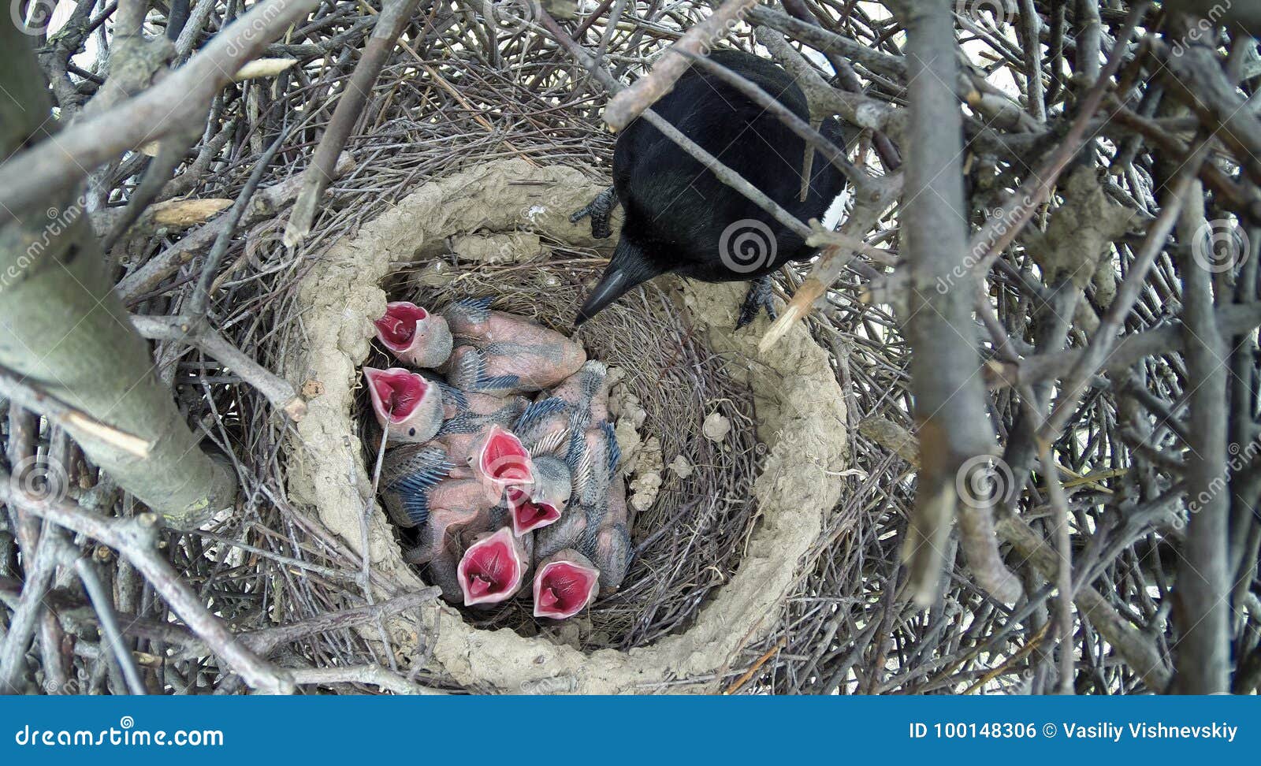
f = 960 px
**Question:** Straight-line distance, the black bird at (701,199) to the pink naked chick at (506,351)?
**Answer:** Somewhere around 11cm.

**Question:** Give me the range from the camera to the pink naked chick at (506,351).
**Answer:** Looks like 35cm.

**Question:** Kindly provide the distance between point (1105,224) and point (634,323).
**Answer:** Approximately 19cm.

